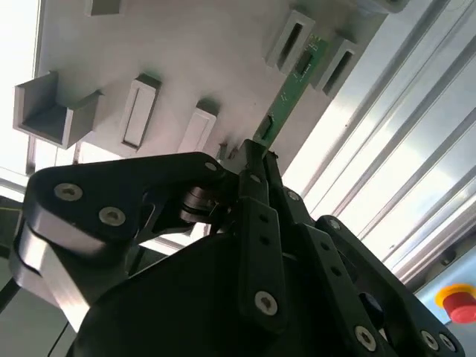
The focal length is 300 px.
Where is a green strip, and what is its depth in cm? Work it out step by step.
Location: (298, 79)
Endpoints: (261, 143), (321, 39)
Span in the image = √((321 − 261)² + (143 − 39)²) = 120 px
Physical span ≈ 6.3 cm
Distance from the camera = focal length × physical span ÷ span in the image = 300 × 6.3 ÷ 120 = 15.8 cm
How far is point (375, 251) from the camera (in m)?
0.31
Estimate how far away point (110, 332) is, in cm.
5.3
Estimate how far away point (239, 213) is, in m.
0.10
